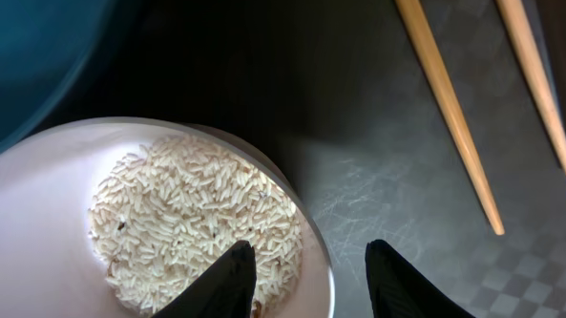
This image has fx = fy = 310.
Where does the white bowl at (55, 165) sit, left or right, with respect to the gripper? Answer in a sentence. To bring the tool in line with the white bowl at (55, 165), nudge it left.
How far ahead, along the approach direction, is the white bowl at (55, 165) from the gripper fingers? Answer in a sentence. For the fingertips to be even with the white bowl at (55, 165), the arm must advance 1.1 in.
